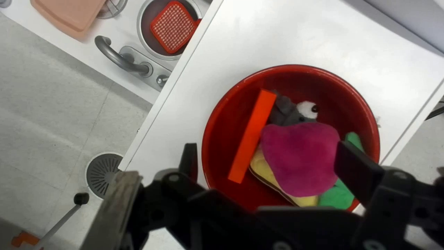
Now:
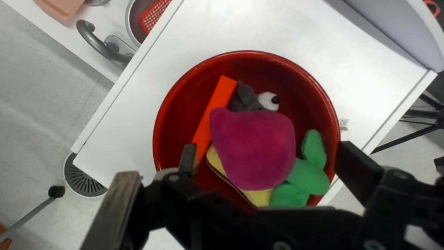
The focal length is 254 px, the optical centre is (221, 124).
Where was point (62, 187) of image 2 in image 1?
[86, 194]
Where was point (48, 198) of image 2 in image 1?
[74, 205]
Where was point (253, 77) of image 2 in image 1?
[288, 87]
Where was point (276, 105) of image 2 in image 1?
[316, 113]
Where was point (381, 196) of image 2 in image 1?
on the gripper
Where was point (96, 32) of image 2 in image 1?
[112, 45]
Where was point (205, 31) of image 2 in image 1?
[236, 45]
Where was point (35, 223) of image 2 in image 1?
[64, 230]
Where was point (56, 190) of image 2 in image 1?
[81, 197]
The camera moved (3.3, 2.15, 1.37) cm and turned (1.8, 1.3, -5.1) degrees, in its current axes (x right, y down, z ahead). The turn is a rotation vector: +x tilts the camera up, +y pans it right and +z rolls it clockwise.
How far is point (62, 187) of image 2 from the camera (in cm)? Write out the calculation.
Match in image 1: (86, 194)
Lens distortion: small
With the camera's turn undone = (86, 194) rotated by (-1.8, -1.3, 5.1) degrees = (71, 191)
Shift in x = 71 - 62 = 9 px, too small to triangulate
Depth by eye ≈ 118.8 cm
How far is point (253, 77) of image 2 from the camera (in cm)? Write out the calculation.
Match in image 1: (288, 87)
Lens distortion: small
With the camera's turn undone = (288, 87) rotated by (-1.8, -1.3, 5.1) degrees = (284, 101)
Shift in x = 284 - 253 = 31 px
Pixels from centre = 284 - 221 = 63 px
Depth = (focal length · move right - pixels from centre · move ahead) / shift = (254 · 3.3 - 63 · 1.37) / 31 = (838.2 - 86.31) / 31 = 751.89 / 31 = 24.3 cm
